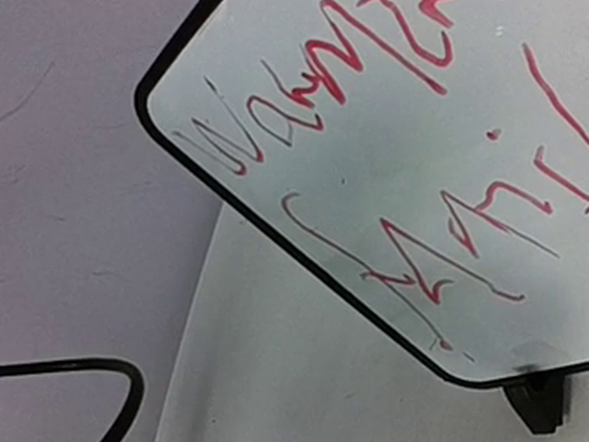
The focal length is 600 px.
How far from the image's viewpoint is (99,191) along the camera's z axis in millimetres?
688

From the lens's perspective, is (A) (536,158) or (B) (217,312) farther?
(B) (217,312)

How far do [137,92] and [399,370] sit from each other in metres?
0.236

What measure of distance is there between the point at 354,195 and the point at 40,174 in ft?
1.789

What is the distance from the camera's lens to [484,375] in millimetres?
266

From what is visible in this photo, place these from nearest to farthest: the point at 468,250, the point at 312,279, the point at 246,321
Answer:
the point at 468,250 → the point at 312,279 → the point at 246,321

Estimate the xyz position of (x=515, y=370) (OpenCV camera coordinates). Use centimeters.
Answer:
(10.0, 6.8, 25.2)

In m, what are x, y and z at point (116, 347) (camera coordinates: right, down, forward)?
(-0.220, 0.151, 0.699)

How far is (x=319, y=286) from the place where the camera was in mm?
472

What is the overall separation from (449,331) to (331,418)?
0.598ft

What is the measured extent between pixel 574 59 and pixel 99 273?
63.9 centimetres

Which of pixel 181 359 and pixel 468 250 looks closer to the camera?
pixel 468 250

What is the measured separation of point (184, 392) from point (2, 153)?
346mm

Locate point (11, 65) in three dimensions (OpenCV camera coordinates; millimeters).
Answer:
(-334, -184, 633)

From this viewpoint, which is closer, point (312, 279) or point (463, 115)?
point (463, 115)

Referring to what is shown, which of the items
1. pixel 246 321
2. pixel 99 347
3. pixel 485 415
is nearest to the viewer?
pixel 485 415

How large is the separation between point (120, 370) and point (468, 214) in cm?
60.4

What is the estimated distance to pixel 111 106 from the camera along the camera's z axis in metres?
0.694

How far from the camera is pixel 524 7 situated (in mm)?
133

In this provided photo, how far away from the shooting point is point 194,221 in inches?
29.38

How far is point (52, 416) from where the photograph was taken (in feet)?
2.160

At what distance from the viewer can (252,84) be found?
0.195 metres

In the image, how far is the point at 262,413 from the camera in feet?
1.599
